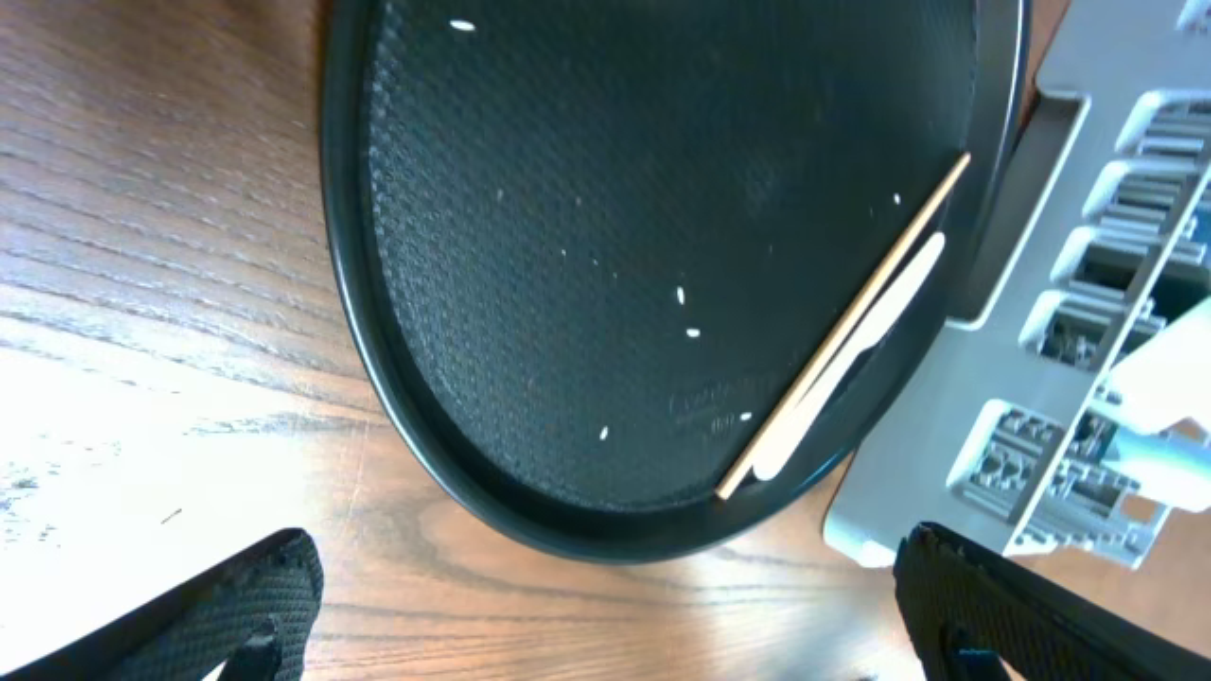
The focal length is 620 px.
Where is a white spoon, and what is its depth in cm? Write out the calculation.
Pixel: (884, 313)
Edge pixels: (757, 475), (944, 234)
Apparent size = √((944 − 757)² + (475 − 234)²) = 305 px
True size ≈ 17.6 cm
Distance = focal length × true size ÷ apparent size = 620 × 17.6 ÷ 305 = 35.8 cm
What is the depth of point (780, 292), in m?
0.301
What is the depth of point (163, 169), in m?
0.152
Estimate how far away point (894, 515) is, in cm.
38.6
